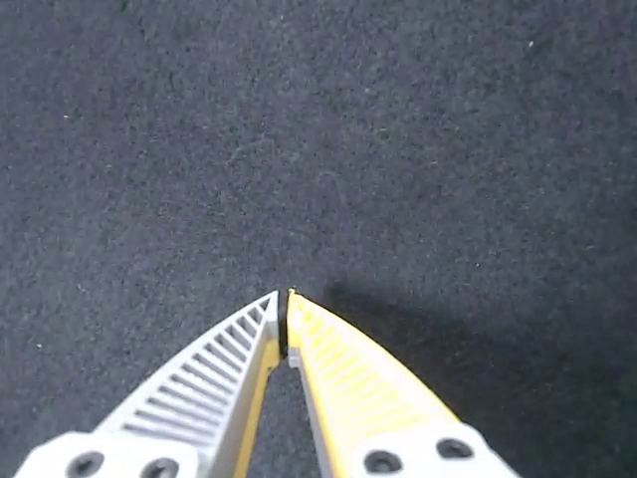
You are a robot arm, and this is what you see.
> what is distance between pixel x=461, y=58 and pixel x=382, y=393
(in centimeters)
Looks like 10.1 cm.
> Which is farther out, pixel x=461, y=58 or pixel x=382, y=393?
Farther: pixel x=461, y=58
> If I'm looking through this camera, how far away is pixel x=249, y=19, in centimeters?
14.6 cm from the camera.
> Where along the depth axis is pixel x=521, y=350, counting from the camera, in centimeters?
Depth: 13.0 cm.
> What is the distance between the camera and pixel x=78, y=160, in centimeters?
It's about 15.5 cm away.
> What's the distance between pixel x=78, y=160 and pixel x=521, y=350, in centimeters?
Roughly 15.3 cm in a straight line.
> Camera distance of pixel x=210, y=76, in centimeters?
It's roughly 14.7 cm from the lens.
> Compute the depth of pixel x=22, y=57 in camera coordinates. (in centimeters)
Roughly 16.4 cm.
